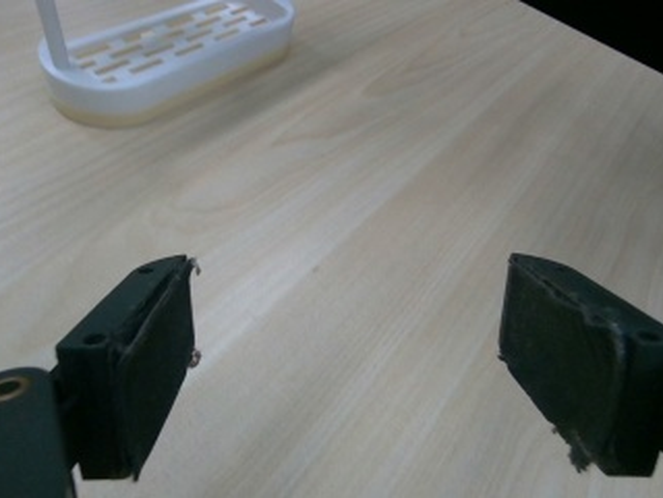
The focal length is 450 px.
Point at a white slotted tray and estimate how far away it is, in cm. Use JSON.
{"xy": [121, 71], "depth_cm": 25.0}
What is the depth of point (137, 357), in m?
0.071
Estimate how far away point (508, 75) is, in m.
0.356
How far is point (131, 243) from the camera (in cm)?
19.9
